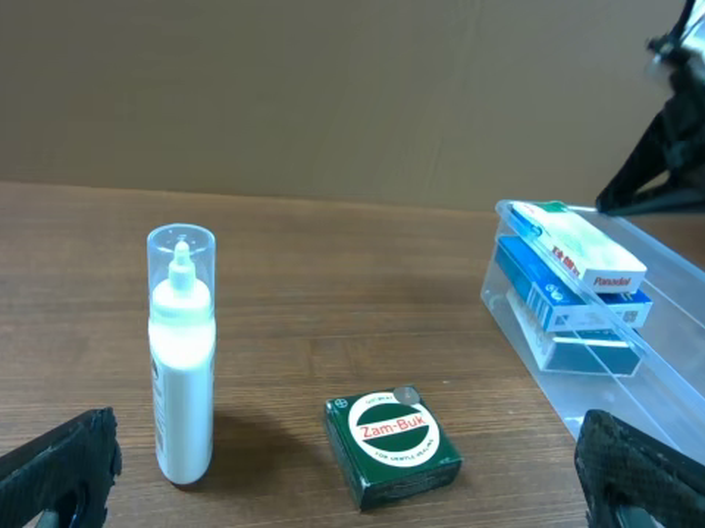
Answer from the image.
Using the green Zam-Buk box at (x=394, y=448) as the anchor, which vertical direction in the image is the white calamine lotion bottle? Answer up or down.
up

Is the green Zam-Buk box at (x=394, y=448) wider than 2.9 cm across? Write 1 for yes and 0 for no.
1

Is the white calamine lotion bottle found to the left or right of the green Zam-Buk box at (x=394, y=448) in this wrist-cam image?
left

I need to know whether the white calamine lotion bottle is too wide for fingers that open to 1.2 cm. Is it? Write 1 for yes and 0 for no.
1

